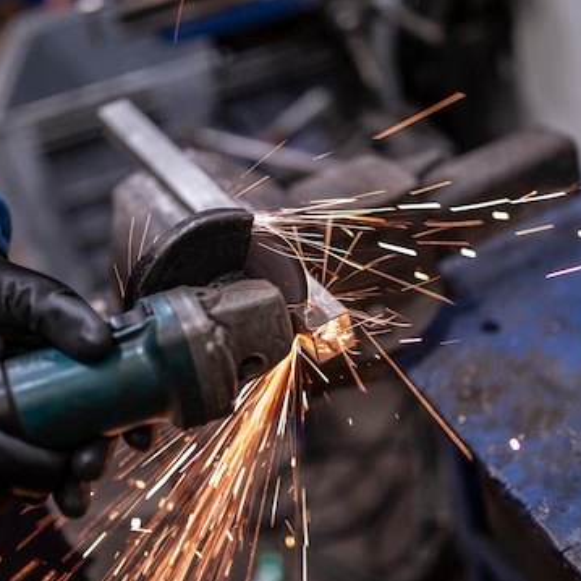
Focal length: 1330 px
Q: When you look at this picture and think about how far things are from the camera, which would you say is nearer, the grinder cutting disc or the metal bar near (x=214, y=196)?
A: The grinder cutting disc.
